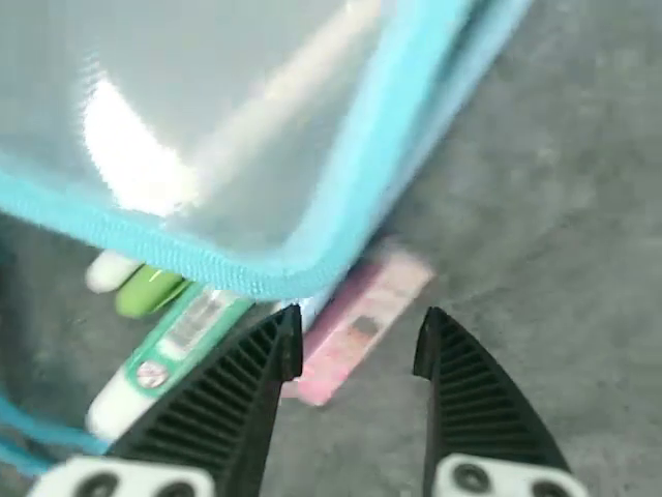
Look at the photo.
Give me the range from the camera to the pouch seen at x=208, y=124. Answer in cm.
14.4 cm

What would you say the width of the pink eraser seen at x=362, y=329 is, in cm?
2.1 cm

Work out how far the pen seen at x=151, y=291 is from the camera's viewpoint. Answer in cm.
15.0 cm

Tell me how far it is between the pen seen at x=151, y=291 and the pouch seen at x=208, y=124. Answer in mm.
56 mm

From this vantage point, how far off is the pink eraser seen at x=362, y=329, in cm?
15.2 cm

